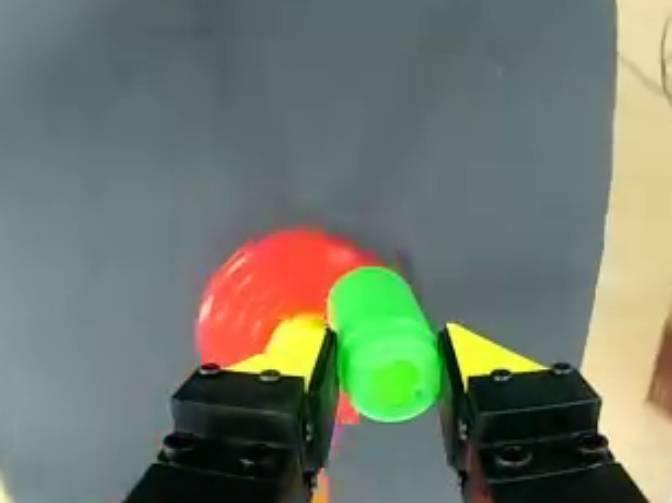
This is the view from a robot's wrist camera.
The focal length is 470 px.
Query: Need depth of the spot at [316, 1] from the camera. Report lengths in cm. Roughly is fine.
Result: Approximately 32 cm.
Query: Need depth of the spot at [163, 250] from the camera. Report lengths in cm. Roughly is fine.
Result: Approximately 37 cm.
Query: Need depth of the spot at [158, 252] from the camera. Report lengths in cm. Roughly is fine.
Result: Approximately 37 cm.
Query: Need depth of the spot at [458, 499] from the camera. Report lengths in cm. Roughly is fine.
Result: Approximately 44 cm.
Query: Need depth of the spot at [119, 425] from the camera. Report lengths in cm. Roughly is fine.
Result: Approximately 42 cm.
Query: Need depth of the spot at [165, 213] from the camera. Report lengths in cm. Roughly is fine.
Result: Approximately 37 cm.
